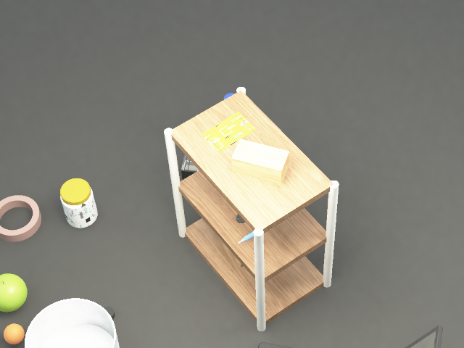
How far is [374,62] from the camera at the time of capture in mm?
2396

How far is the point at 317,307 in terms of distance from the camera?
201.1cm

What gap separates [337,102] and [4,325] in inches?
35.08

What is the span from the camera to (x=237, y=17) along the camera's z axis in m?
2.502

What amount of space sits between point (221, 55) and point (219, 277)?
0.616 metres

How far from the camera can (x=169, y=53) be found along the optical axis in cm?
243.9

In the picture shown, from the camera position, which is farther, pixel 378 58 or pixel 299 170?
pixel 378 58

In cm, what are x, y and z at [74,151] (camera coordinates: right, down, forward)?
(-35.3, -5.1, 227.1)

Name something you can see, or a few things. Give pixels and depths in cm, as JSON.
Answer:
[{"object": "card", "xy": [228, 132], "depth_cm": 184.6}, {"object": "ball", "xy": [14, 333], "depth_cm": 196.0}]

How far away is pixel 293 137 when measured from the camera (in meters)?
2.271

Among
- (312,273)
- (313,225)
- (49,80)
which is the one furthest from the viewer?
(49,80)

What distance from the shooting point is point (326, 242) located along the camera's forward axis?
1909 mm

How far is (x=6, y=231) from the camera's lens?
6.952 ft

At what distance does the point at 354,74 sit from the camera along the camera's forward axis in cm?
237.6

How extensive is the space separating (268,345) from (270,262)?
18.6 centimetres

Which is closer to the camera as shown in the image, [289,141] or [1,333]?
[289,141]

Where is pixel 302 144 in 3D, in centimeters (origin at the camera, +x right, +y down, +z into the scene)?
(15.7, -6.5, 225.7)

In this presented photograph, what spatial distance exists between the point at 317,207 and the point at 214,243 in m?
0.237
